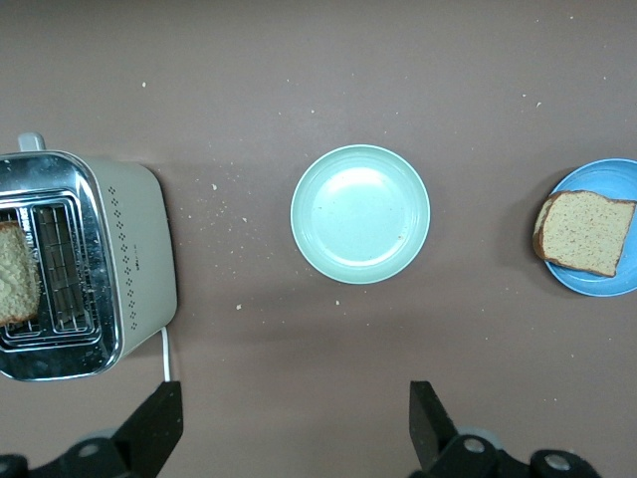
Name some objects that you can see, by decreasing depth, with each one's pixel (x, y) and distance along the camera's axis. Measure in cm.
blue plate: [360, 214]; 56.7 cm
blue plate: [614, 178]; 55.0 cm
bread slice: [577, 230]; 52.2 cm
bread slice: [20, 292]; 40.7 cm
silver toaster: [97, 231]; 40.0 cm

